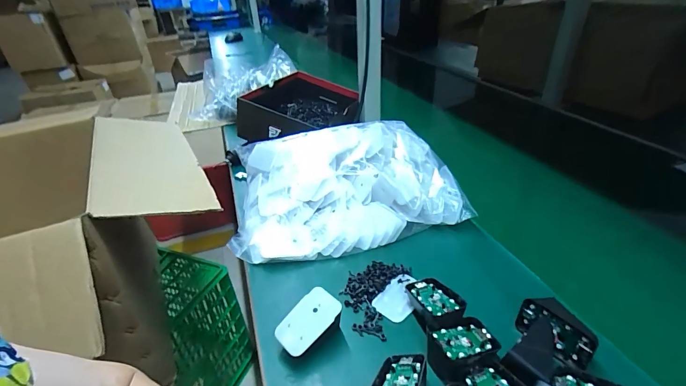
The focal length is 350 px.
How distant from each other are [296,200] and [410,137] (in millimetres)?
220

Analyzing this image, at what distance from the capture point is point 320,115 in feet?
2.685

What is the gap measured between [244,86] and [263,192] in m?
0.509

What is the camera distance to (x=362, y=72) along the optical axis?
764 mm

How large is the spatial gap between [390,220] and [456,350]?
0.697 feet

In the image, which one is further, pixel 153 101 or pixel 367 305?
pixel 153 101

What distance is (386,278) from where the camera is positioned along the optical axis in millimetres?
440

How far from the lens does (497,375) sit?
31.7cm

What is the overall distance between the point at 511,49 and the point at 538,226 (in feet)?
2.043

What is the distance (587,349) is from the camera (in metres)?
0.326

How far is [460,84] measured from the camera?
1.223 m

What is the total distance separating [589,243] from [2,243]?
88.5 cm

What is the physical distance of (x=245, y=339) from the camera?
1070 mm

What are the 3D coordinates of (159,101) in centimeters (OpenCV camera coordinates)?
(-122.3, -60.6, 229.9)

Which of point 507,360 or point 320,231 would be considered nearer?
point 507,360

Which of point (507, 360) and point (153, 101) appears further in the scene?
point (153, 101)

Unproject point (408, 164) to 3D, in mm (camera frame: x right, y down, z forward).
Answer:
(99, -43, 525)

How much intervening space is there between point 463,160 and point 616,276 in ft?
1.373

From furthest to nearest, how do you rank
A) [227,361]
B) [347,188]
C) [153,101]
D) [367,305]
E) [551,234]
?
[153,101] > [227,361] > [551,234] > [347,188] > [367,305]

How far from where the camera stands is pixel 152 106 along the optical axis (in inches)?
90.49

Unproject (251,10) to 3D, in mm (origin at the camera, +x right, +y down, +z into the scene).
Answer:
(-661, -1323, 2506)

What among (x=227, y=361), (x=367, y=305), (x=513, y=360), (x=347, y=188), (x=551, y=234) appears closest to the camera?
(x=513, y=360)

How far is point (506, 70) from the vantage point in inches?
41.19
